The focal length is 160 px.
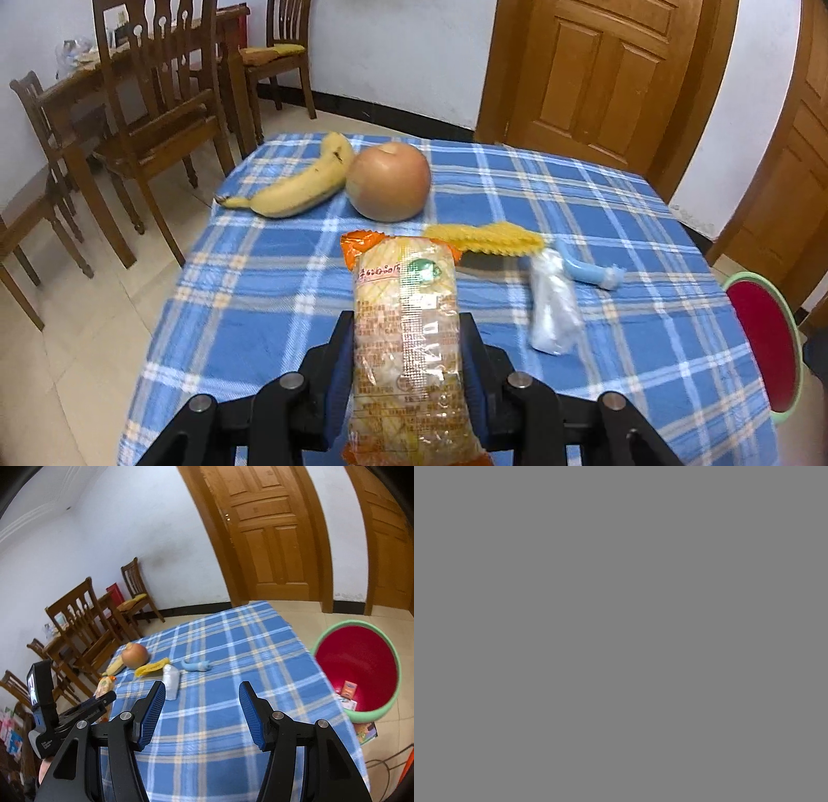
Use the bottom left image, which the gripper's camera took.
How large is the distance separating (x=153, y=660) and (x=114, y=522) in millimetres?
2040

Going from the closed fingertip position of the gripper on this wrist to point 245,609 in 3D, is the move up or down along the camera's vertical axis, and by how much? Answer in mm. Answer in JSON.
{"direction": "up", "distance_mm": 138}

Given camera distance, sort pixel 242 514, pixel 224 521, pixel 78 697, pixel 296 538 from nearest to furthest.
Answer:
1. pixel 296 538
2. pixel 242 514
3. pixel 224 521
4. pixel 78 697

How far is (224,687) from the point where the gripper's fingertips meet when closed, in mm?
151

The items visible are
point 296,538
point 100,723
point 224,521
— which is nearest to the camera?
point 100,723

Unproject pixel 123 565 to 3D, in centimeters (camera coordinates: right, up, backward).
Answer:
(-107.1, 104.5, -177.4)

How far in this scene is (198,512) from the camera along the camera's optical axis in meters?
1.003

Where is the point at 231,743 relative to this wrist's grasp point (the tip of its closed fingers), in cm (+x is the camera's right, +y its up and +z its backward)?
(3.8, -10.1, -5.8)

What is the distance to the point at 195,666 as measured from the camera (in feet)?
1.042

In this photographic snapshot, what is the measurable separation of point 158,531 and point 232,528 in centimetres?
73.6

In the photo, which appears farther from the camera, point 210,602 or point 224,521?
point 210,602

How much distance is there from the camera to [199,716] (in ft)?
0.787

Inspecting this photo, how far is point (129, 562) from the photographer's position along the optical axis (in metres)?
1.700

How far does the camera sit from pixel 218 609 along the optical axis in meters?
1.654

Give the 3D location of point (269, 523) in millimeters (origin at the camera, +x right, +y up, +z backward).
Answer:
(570, 1017, -999)

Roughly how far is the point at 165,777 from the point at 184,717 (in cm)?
11.2

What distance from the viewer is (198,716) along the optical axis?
0.789 feet

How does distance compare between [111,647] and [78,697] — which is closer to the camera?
[111,647]

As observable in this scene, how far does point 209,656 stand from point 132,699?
0.202 m

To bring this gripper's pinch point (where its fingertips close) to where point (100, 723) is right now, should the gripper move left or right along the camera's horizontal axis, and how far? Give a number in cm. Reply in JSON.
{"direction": "left", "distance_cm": 5.9}

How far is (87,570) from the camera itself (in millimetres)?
2210

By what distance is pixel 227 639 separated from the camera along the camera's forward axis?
0.374m

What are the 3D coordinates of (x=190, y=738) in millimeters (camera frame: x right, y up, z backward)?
(-20, -145, -213)

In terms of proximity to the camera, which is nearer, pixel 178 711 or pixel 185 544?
pixel 178 711

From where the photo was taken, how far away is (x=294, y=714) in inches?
7.16

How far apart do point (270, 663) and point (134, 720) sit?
25.6 centimetres

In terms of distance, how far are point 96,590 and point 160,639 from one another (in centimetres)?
294.4
